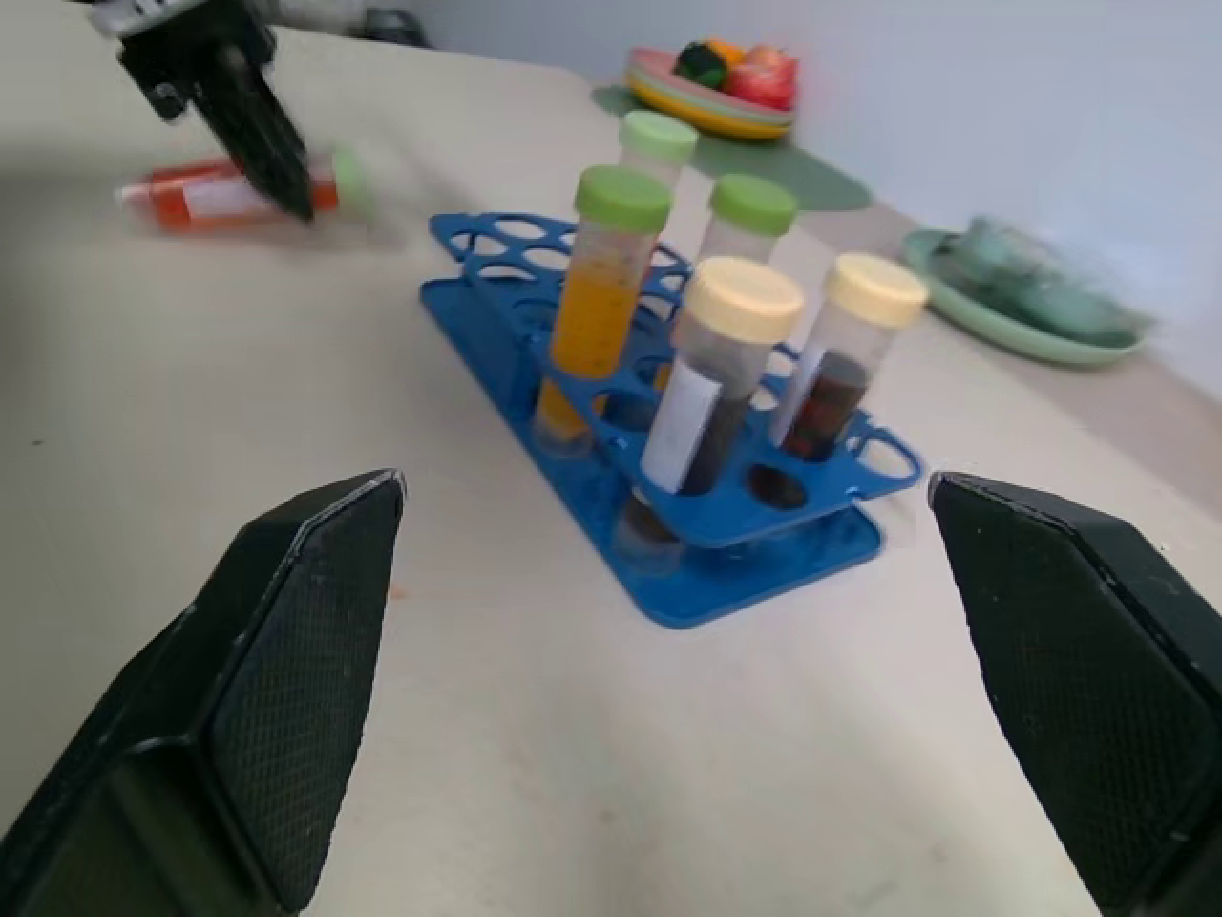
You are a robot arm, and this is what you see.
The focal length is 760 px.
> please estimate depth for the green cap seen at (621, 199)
Its depth is about 26.4 centimeters.
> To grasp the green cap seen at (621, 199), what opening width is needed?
Maybe 3.3 centimeters.
